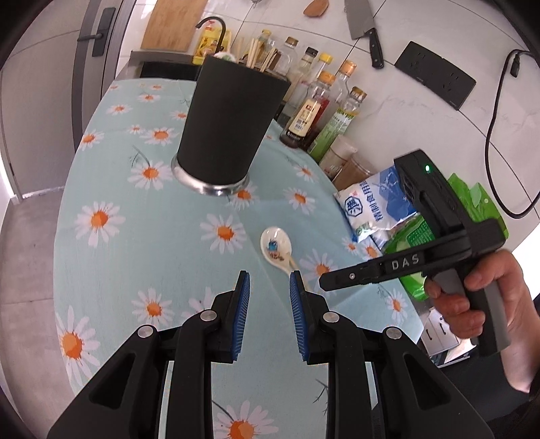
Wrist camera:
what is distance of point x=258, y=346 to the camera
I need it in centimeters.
16.8 cm, roughly.
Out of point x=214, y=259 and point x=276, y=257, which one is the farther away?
Point x=276, y=257 sits farther back.
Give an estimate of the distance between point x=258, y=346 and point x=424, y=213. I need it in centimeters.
I get 19.8 cm.
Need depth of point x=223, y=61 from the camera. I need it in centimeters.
Point x=223, y=61 sits about 15.1 cm away.
